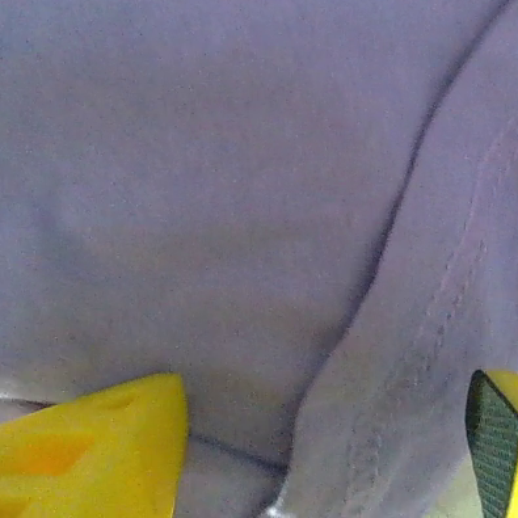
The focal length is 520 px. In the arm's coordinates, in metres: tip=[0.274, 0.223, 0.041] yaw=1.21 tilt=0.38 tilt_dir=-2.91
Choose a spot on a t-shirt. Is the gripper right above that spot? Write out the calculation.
T-shirt: at (194, 125)
Spot straight below the gripper: (331, 389)
Offset right in the picture ≈ -0.020 m
Offset up in the picture ≈ 0.049 m
Picture right, in the arm's axes = (cos(yaw), sin(yaw)) = (cos(1.21), sin(1.21)) = (0.353, 0.936)
Picture up, in the arm's axes = (-sin(yaw), cos(yaw)) = (-0.936, 0.353)
Move = offset right · picture right + offset up · picture up = -0.020 · (0.353, 0.936) + 0.049 · (-0.936, 0.353) = (-0.053, -0.001) m
Target = tip + move = (0.274, 0.223) + (-0.053, -0.001) = (0.221, 0.222) m
Length of the move = √((-0.053)² + (-0.001)²) = 0.053 m
Lined up (within 0.02 m)? 0.053 ≥ 0.02, so no
